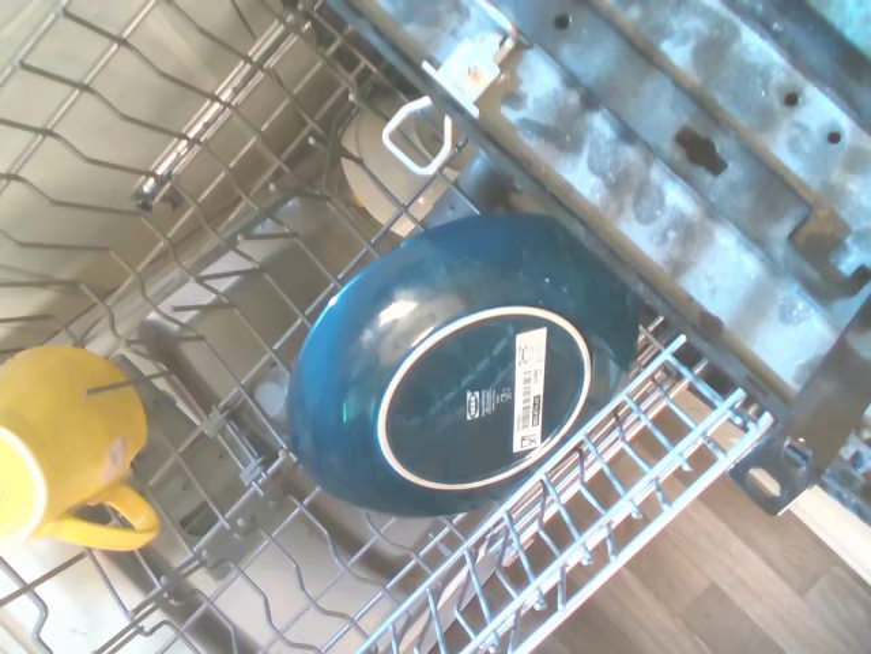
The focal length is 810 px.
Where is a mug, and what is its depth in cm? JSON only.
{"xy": [61, 450], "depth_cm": 48.3}
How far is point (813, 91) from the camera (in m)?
0.282
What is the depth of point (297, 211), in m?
0.573
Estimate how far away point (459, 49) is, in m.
0.286
